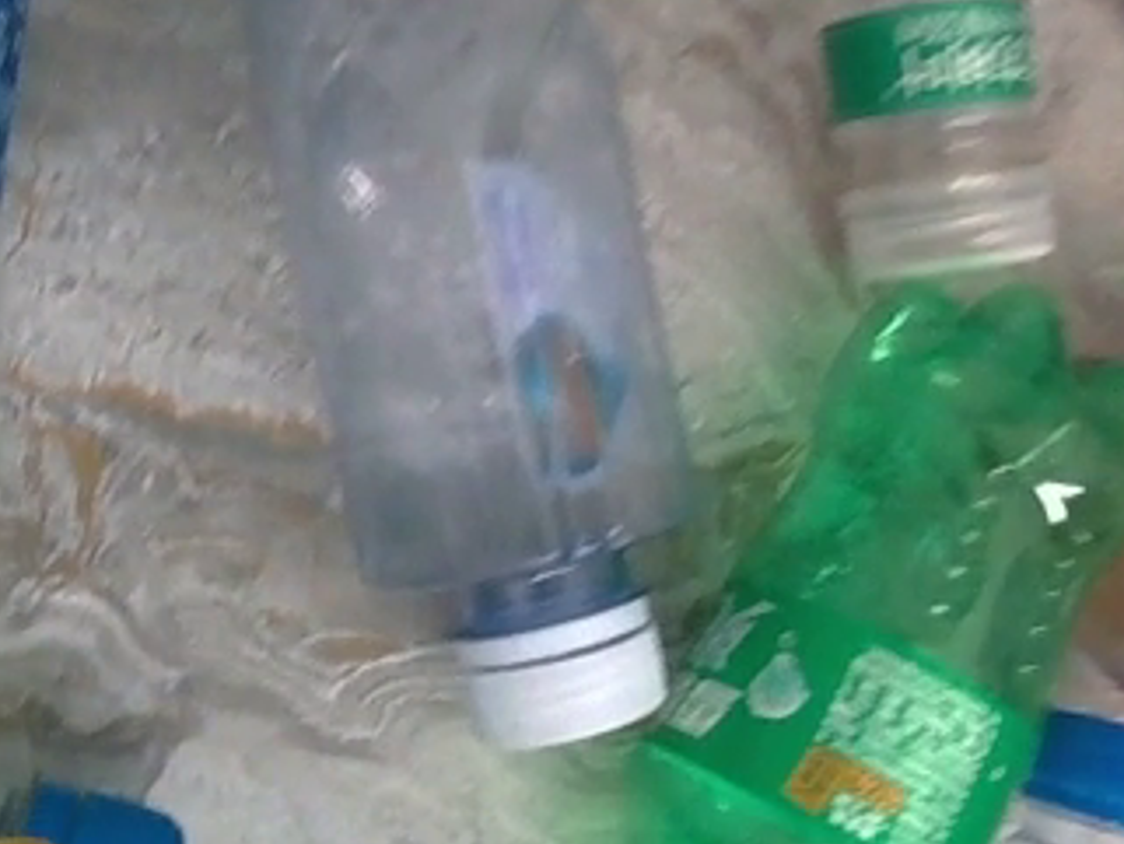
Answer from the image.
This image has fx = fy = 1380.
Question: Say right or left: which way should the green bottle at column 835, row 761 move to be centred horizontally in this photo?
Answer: Left.

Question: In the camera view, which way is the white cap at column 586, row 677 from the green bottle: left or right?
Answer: Left.

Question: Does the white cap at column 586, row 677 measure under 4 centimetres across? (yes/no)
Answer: Yes.

